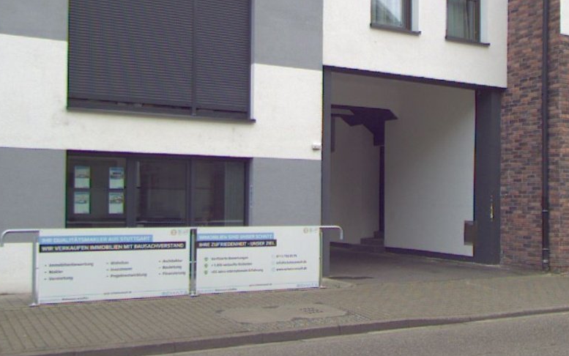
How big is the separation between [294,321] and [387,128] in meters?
9.52

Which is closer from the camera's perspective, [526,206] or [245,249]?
[245,249]

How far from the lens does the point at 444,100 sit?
15.7 metres

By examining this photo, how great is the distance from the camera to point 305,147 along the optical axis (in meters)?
12.2

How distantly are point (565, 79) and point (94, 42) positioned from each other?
8593 mm

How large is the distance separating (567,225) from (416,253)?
387 cm

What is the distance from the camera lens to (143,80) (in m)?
11.1

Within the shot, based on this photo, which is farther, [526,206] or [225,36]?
[526,206]

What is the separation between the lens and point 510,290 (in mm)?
11346

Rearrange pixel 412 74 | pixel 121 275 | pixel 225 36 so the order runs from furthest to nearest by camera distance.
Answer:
pixel 412 74
pixel 225 36
pixel 121 275

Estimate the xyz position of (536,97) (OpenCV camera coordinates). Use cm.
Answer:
(488, -151, 1377)

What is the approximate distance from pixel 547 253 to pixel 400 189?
4385 mm

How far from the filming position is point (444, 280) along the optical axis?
40.4 feet

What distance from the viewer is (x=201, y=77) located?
37.8ft

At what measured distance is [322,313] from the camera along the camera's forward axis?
9.27 meters

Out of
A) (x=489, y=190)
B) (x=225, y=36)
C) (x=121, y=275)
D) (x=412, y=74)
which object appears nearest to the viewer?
(x=121, y=275)

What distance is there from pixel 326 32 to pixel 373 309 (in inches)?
199

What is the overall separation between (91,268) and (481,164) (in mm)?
8556

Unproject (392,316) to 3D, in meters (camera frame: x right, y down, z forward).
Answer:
(1.38, 1.70, 9.13)

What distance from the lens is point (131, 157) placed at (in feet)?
35.6

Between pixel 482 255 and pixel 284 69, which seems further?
pixel 482 255

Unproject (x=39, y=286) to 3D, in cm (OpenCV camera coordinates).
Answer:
(-305, 130, 911)

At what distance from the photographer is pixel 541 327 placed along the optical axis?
29.3ft
